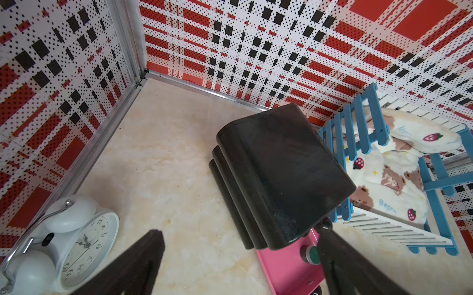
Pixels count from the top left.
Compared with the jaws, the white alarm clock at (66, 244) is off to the left.
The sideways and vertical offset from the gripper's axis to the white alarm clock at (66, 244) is 218 mm to the left and 111 mm down.
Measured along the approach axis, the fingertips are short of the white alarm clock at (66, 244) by 73 mm.
